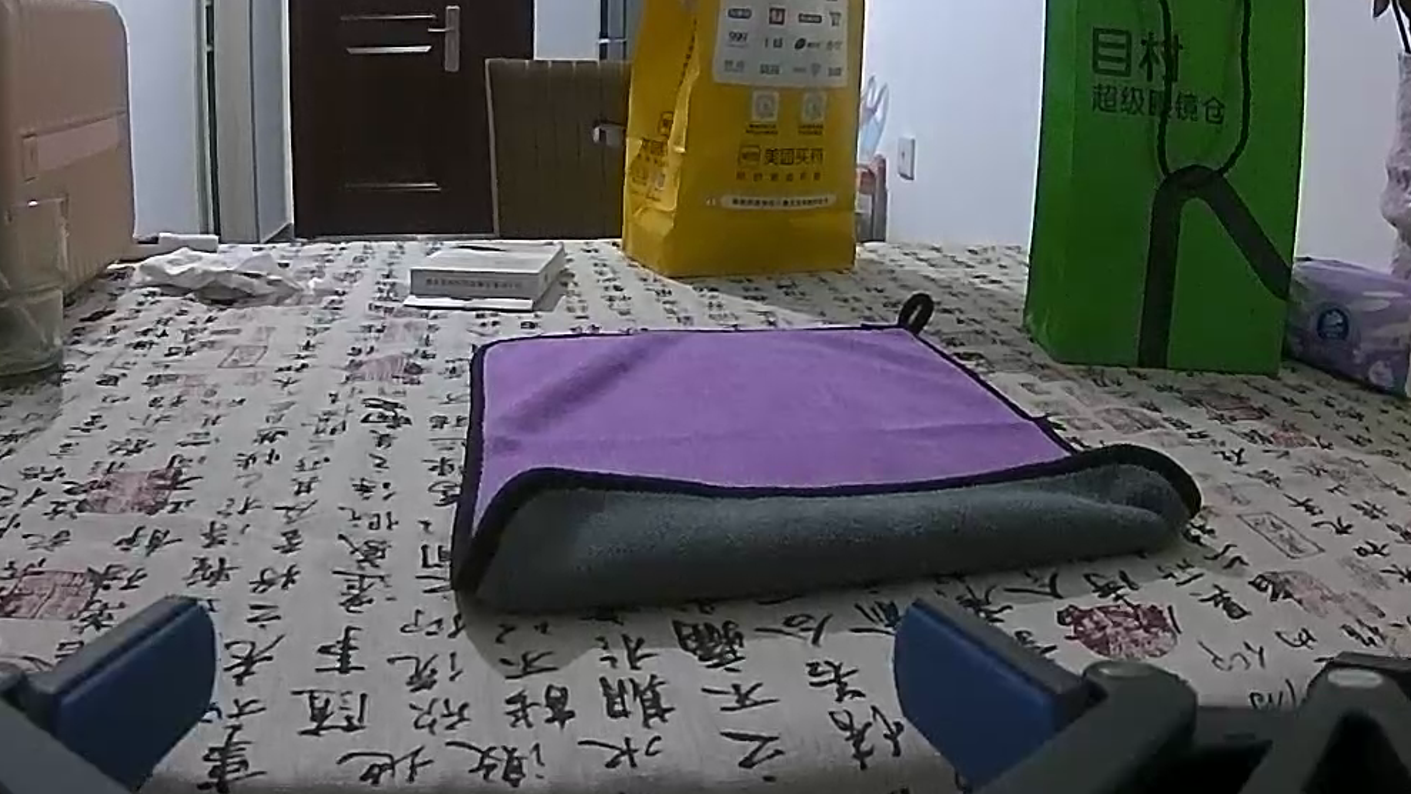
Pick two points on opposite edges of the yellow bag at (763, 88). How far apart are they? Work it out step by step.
Physical size ≈ 19.1 cm
Edge pixels: (634, 83), (857, 93)
Size in pixels = √((857 - 634)² + (93 - 83)²) = 223 px
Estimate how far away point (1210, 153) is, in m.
0.588
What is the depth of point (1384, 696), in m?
0.073
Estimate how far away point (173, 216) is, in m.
3.495
